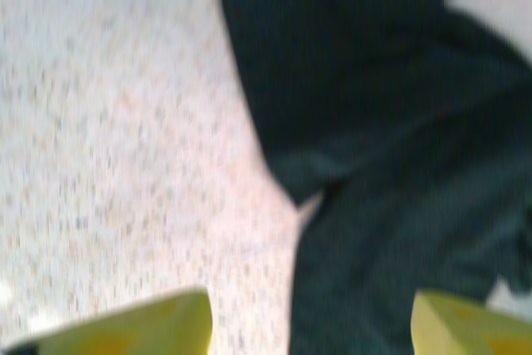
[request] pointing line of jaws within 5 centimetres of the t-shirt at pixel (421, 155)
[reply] No
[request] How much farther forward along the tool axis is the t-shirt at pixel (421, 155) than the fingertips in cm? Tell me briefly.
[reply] 15.2 centimetres along the approach axis.
